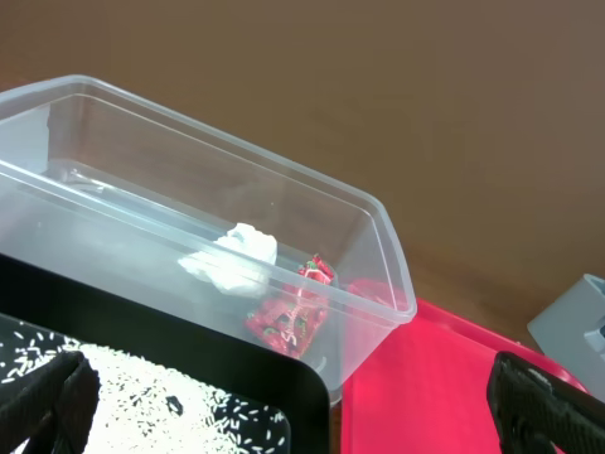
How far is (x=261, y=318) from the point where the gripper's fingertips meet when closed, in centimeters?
17.6

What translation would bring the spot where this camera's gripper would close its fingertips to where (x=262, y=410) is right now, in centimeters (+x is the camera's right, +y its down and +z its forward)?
(-2.5, 9.3, 18.6)

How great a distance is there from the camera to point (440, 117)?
56.5 centimetres

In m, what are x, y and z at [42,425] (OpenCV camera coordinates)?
(-0.049, 0.038, 0.075)

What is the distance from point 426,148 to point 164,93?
0.374m

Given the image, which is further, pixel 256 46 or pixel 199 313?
pixel 256 46

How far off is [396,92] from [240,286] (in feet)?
1.321

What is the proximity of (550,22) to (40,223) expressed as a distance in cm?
59.1

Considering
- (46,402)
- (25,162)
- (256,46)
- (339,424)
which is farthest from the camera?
(256,46)

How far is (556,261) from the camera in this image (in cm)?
67.2

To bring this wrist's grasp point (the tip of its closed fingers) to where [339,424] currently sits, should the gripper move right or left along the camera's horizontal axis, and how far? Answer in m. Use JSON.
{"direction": "right", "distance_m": 0.030}

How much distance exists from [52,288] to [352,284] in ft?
0.786

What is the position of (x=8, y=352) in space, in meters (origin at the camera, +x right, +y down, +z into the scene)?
(-0.177, 0.076, 0.240)

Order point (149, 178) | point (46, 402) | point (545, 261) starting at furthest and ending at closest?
1. point (545, 261)
2. point (149, 178)
3. point (46, 402)

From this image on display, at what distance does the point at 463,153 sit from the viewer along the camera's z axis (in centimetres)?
58.8

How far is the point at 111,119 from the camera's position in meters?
0.378

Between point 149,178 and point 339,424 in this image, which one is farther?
point 149,178

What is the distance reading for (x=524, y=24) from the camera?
510 millimetres

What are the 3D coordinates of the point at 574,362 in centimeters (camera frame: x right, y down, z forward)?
(31.6, 15.8, 47.8)

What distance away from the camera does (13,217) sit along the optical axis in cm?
24.0

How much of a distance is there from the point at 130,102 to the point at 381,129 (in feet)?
1.106

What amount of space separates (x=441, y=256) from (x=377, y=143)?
0.690 ft

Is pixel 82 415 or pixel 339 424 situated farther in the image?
pixel 339 424

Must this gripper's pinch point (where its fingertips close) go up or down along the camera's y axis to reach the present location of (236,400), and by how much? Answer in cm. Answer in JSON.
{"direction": "down", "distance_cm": 8.5}

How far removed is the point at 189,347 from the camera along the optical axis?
0.882ft

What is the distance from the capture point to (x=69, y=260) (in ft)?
0.835

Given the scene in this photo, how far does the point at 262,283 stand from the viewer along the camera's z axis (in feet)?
0.820
